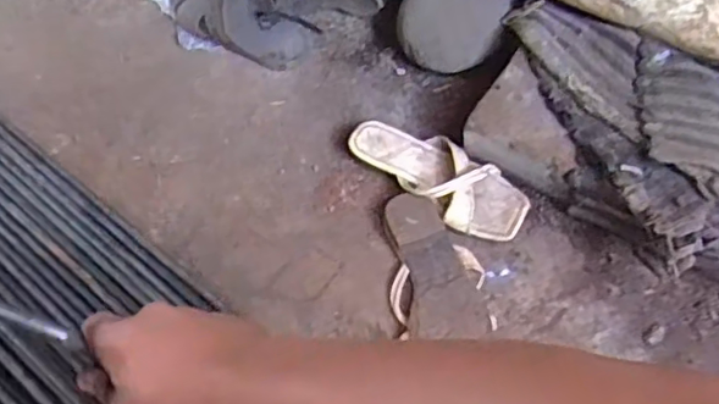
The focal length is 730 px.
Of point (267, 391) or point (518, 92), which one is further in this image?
point (518, 92)

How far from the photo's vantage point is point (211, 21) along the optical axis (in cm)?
108.5

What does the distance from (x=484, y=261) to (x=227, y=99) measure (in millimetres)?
441

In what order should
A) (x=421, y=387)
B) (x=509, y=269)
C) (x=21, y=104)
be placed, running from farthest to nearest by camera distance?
(x=21, y=104) > (x=509, y=269) > (x=421, y=387)

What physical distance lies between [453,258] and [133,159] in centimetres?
46.0

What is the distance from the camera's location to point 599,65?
35.36 inches

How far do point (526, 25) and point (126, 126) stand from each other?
0.574 m

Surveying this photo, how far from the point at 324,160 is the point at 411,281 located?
21.8 centimetres

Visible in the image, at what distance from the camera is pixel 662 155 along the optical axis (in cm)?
81.0

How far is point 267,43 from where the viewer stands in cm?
108.2

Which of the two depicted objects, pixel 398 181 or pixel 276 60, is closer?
pixel 398 181

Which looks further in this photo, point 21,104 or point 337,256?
point 21,104

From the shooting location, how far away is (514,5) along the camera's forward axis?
3.330 ft

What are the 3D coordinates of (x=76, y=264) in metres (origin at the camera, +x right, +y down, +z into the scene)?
(-0.354, 0.078, 0.899)

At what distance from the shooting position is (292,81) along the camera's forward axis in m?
1.051

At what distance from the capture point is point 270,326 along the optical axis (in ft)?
2.785

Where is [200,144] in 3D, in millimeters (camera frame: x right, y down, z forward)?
(-221, -80, 1000)

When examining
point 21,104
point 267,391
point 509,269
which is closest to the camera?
point 267,391

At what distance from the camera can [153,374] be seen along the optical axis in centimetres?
36.9

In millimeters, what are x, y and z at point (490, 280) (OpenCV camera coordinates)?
(153, 92, 858)

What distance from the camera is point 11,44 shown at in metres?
1.125

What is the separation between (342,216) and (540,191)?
246 mm

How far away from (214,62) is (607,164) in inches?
23.05
